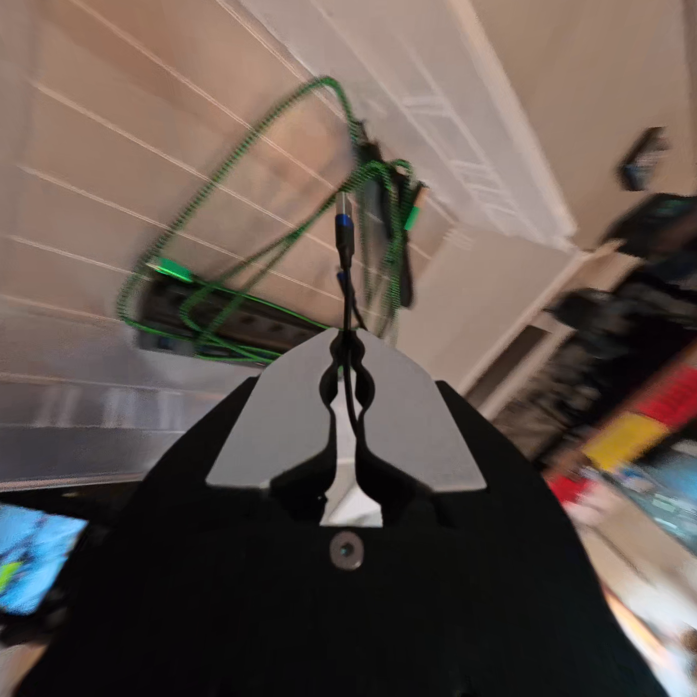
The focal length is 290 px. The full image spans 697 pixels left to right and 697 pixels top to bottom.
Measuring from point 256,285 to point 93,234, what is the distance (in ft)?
0.298

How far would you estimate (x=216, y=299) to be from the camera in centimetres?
19.1

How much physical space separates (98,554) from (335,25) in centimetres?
23.7

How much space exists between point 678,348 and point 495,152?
1.789 meters

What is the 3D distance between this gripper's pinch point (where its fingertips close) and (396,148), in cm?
13.6

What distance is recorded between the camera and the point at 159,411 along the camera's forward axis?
0.164 meters

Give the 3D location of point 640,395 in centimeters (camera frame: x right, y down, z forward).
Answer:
(121.7, 19.6, 121.7)

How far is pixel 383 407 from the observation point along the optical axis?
3.38 inches

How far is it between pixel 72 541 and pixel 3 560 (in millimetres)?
23

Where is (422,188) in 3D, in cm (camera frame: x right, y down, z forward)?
(4.8, -10.4, 19.0)

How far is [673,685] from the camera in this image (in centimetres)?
327.5

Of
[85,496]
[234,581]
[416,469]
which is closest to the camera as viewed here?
[234,581]

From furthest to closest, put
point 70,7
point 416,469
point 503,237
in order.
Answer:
point 503,237, point 70,7, point 416,469

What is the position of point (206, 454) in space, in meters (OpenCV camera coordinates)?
(-0.034, 0.026, 0.071)

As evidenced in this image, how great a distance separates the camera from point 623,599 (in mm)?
4289

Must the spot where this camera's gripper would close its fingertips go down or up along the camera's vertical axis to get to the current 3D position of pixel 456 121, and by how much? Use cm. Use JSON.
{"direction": "up", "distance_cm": 9.4}

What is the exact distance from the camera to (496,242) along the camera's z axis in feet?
0.766

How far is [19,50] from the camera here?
112 mm

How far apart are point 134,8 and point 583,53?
29.4cm

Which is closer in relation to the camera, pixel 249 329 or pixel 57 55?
pixel 57 55

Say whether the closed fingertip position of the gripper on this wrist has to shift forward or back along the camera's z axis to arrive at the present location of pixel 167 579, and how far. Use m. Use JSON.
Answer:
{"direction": "back", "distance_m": 0.099}

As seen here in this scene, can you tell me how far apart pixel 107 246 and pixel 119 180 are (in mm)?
36

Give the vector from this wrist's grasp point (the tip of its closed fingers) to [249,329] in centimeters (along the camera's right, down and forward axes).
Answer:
(-7.0, -0.7, 6.3)

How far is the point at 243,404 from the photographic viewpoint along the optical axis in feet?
0.281

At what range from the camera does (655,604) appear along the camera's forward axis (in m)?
4.177

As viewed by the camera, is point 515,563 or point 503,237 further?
point 503,237

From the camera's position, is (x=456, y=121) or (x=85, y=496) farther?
(x=85, y=496)
